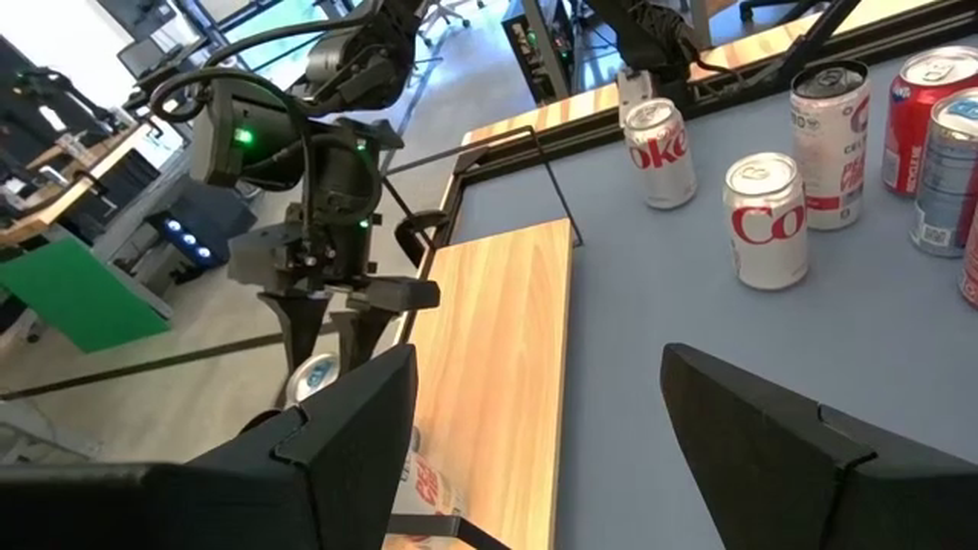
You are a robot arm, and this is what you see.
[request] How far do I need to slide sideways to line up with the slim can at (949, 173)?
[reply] For the slim can at (949, 173): 34.1 centimetres right.
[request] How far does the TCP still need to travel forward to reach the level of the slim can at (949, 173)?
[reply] 28.8 centimetres in the pointing direction.
